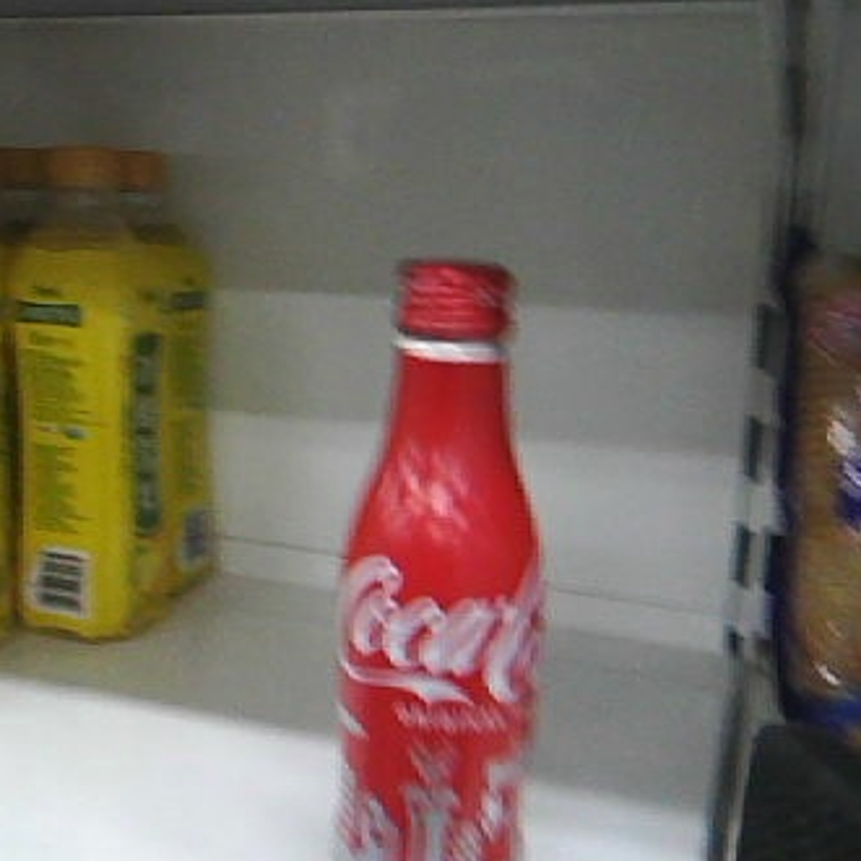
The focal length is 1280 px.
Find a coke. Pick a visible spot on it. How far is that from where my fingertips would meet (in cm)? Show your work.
Where the fingertips would meet: at (335, 819), depth: about 12.0 cm
Coke: at (440, 586), depth: about 30.8 cm
Ahead = object depth - fingertip depth = 30.8 - 12.0 = 18.8 cm
Right of the fingertips: about 2.6 cm
Down from the fingertips: about -0.9 cm
Distance = sqrt(ahead^2 + right^2 + down^2) = sqrt(18.8^2 + 2.6^2 + (-0.9)^2) = 19.0 cm
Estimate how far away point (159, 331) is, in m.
0.57
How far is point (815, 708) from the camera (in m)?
0.48
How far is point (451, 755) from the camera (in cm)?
31.6
